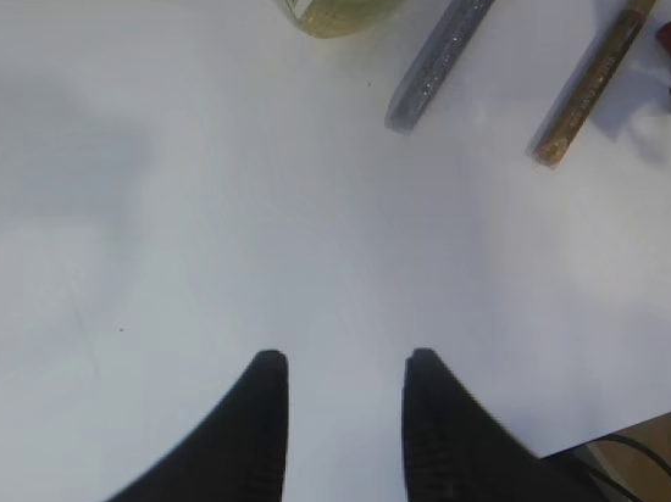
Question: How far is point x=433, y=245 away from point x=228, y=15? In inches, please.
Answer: 6.2 inches

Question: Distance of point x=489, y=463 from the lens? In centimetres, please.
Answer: 7.9 centimetres

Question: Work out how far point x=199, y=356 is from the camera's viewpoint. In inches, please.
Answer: 11.9 inches

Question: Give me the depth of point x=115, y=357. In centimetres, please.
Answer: 29.2 centimetres

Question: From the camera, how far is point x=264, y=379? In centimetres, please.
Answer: 10.3 centimetres

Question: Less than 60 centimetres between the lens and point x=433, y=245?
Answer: Yes

